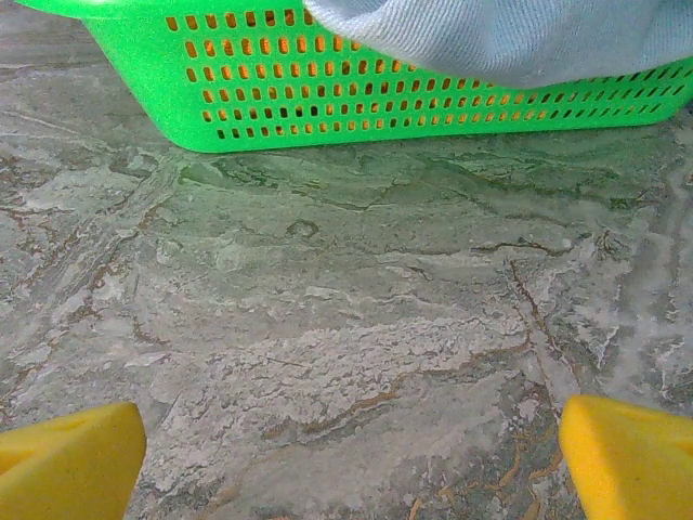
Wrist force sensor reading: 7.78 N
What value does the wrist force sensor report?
7.78 N
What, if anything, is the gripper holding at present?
Nothing.
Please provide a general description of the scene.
A perforated plastic basket stands on a stone-patterned surface, with a piece of fabric draped over its near side. Two gripper fingertips are visible at the lower left and lower right, with an empty area of the surface between them.
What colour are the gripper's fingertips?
The gripper's fingertips are yellow.
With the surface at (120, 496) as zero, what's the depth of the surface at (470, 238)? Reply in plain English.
The surface at (470, 238) is more remote from the camera than the surface at (120, 496) by 112 mm.
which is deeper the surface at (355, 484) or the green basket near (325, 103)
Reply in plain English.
Measured from the camera, the farther of the surface at (355, 484) and the green basket near (325, 103) is the green basket near (325, 103).
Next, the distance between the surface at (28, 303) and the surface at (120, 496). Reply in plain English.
The vector from the surface at (28, 303) to the surface at (120, 496) has a length of 127 mm.
